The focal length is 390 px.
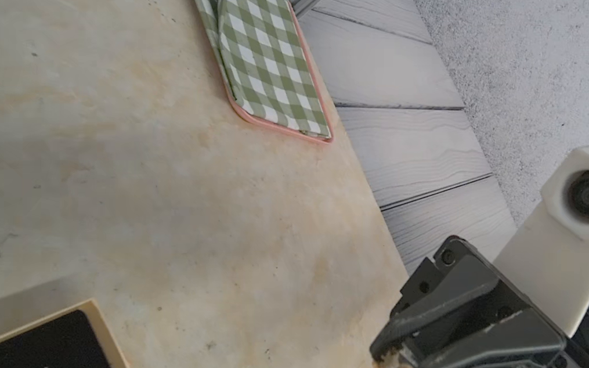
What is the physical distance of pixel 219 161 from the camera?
0.456 metres

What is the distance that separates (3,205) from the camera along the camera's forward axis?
0.291 metres

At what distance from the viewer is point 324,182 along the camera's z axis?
0.616 metres

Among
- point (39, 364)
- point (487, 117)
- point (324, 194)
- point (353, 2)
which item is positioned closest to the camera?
point (39, 364)

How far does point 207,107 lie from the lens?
1.577 feet

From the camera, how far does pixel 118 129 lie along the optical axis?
37.9cm

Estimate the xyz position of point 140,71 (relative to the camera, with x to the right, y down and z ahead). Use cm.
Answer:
(-14.7, -10.4, 42.8)

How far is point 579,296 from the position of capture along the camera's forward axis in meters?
0.153

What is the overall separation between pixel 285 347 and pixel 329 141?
0.361 meters

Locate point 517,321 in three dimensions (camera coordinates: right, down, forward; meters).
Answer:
(0.092, 0.053, 0.145)

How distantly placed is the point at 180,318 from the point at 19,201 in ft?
0.443

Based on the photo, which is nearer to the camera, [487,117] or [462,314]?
[462,314]

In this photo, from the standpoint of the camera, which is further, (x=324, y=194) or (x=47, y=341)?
(x=324, y=194)

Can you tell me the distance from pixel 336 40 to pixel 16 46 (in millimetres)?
544

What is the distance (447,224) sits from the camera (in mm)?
716

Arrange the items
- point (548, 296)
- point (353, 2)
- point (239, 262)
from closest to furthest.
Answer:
point (548, 296) < point (239, 262) < point (353, 2)

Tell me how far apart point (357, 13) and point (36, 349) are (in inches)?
27.52

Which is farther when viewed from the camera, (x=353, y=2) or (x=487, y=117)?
(x=353, y=2)

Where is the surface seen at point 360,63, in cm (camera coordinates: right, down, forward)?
(13.4, -22.0, 76.0)

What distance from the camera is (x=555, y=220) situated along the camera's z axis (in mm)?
158

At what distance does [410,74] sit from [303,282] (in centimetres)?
45.6

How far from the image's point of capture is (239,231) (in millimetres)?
434

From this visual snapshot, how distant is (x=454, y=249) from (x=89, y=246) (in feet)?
0.858
